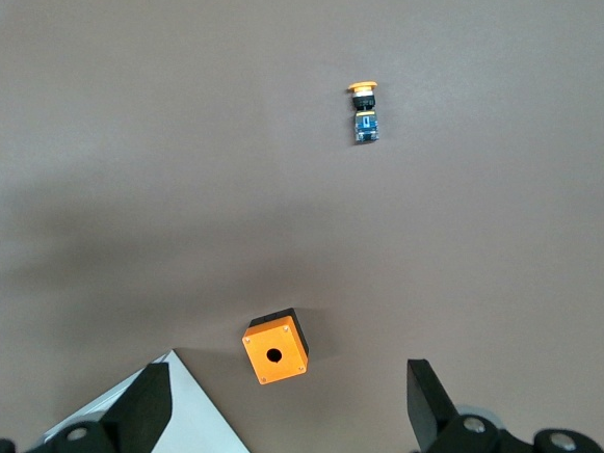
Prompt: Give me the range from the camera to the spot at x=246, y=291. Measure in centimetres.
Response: Estimated at 63.0 cm.

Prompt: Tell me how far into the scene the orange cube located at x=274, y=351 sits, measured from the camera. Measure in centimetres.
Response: Close to 58.8 cm.

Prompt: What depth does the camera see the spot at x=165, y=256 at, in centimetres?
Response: I'd say 63.2 cm.

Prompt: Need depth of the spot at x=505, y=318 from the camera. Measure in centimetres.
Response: 59.9 cm or so.

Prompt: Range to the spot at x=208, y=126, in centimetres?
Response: The depth is 58.5 cm.

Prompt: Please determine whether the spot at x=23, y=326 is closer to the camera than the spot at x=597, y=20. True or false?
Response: false

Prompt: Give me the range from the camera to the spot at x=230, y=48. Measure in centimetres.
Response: Looks like 56.0 cm.

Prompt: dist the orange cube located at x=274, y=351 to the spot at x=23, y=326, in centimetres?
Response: Around 43.4 cm.

